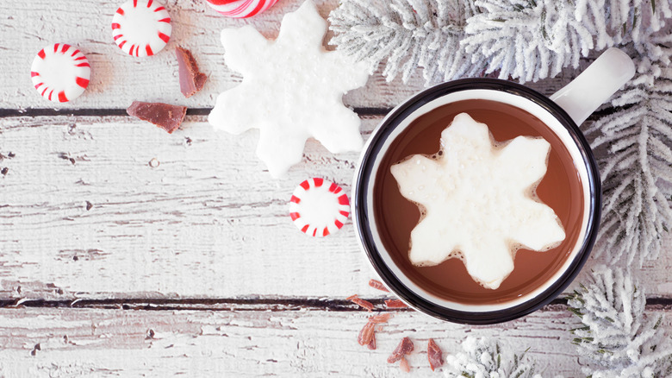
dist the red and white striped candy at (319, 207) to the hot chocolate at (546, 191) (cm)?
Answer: 8.8
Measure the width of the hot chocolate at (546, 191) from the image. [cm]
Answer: 7.9
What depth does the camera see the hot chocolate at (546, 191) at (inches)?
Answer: 12.8
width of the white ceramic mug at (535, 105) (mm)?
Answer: 85
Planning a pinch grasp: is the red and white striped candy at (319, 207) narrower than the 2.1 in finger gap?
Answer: yes
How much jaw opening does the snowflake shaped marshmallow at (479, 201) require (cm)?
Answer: 6.7
